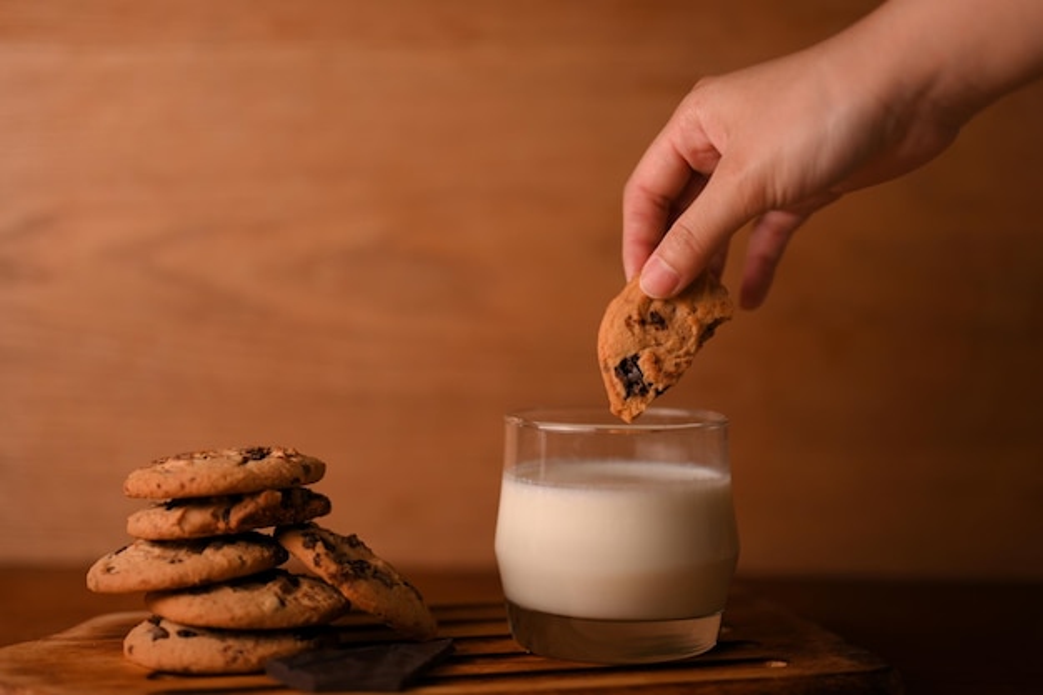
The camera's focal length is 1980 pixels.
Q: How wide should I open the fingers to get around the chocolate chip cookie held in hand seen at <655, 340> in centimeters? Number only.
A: 3.6
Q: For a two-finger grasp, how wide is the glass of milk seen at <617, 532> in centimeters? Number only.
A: 8.3
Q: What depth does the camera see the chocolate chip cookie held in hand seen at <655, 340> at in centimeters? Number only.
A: 69.6
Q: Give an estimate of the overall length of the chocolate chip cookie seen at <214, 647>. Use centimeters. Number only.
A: 7.0
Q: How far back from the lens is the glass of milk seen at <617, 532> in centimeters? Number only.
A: 67.5
